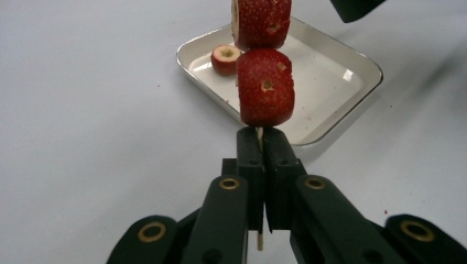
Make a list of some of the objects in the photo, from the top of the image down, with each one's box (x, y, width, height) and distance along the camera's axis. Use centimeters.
white metal tray: [177, 18, 205, 127]; 23.2 cm
red fruit piece: [210, 45, 31, 31]; 21.0 cm

